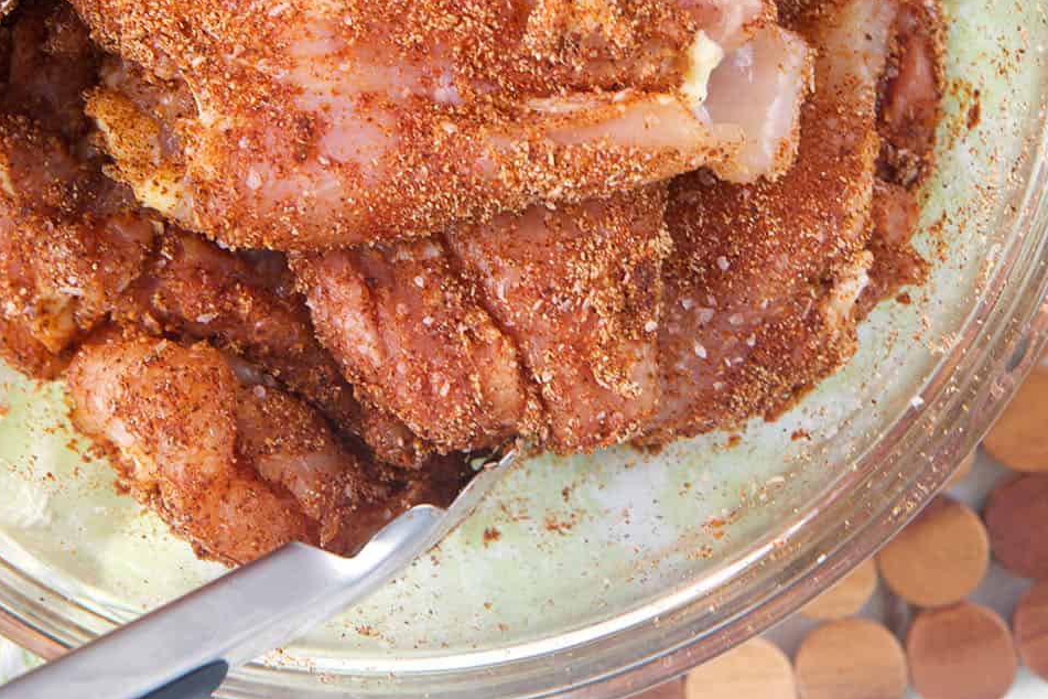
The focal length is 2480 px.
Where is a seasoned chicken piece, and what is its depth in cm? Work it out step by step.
Pixel: (392, 67)
Endpoints: (94, 35), (796, 109)
Size in the image = sqrt((796 - 94)^2 + (109 - 35)^2) = 706 px
Physical size ≈ 11.6 cm
Depth = focal length * physical size / size in the image = 2480 * 11.6 / 706 = 40.7 cm
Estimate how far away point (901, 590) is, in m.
0.55
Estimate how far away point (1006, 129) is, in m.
0.47
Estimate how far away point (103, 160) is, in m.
0.45
